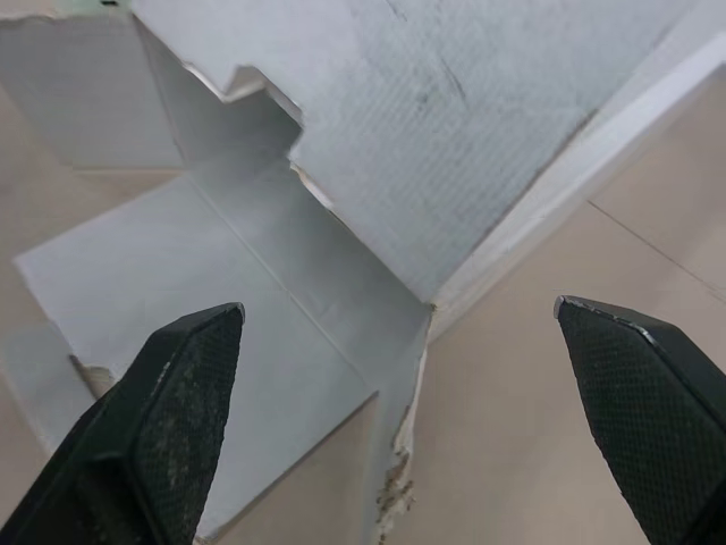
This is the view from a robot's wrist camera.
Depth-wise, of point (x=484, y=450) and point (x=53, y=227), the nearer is point (x=484, y=450).
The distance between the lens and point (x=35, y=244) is 19.4 centimetres.
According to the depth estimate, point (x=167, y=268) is 19.4 centimetres from the camera.
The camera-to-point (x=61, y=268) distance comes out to 19.0 centimetres.
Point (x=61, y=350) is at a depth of 17.4 centimetres.
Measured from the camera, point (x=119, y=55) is 16.9 centimetres away.
